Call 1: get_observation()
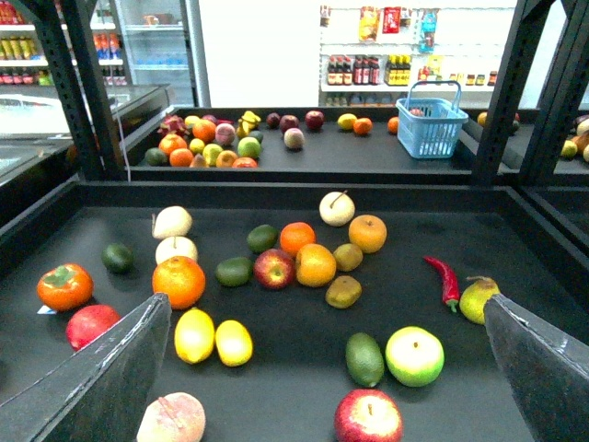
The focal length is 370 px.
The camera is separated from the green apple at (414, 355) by 21.6 inches.
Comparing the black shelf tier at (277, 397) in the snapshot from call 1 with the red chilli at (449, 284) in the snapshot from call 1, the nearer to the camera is the black shelf tier.
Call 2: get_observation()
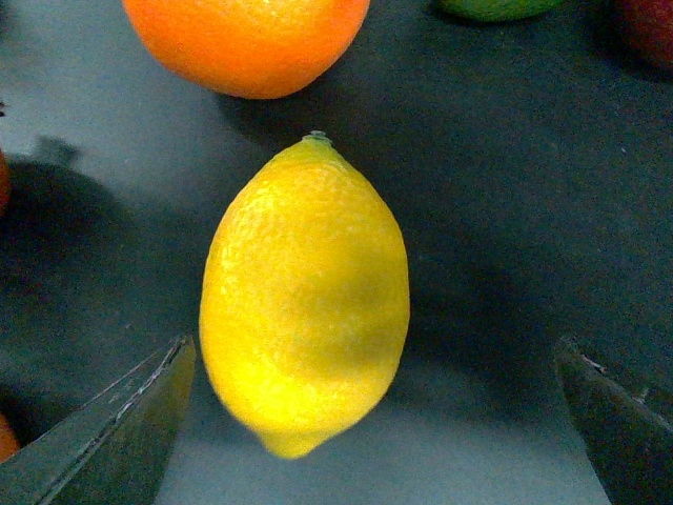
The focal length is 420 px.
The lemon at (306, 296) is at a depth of 4.1 inches.
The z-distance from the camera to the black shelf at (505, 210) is 7.0 inches.
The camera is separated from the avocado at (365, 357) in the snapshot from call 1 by 22.1 inches.
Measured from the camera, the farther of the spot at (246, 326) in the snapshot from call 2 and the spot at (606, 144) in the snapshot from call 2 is the spot at (606, 144) in the snapshot from call 2.
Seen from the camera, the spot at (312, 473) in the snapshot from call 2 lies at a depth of 5.9 inches.
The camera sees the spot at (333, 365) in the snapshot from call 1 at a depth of 23.6 inches.
